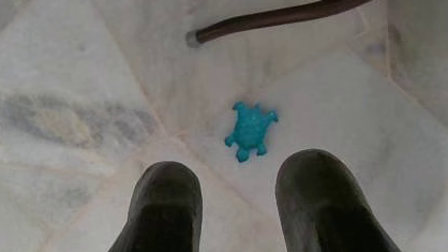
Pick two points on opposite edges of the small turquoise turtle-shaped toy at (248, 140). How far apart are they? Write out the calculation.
Actual span ≈ 8.7 cm
Opposite edges: (243, 162), (258, 104)
Span in pixels = √((258 − 243)² + (162 − 104)²) = 60 px
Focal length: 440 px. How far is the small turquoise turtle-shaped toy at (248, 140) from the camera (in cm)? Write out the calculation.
Distance = focal length × actual span / span in pixels = 440 × 8.7 / 60 = 63.8 cm
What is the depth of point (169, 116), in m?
0.65
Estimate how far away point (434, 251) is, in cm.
60.7
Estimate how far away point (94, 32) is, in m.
0.67
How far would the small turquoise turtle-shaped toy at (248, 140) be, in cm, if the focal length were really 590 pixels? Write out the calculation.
Distance = focal length × actual span / span in pixels = 590 × 8.7 / 60 = 85.5 cm
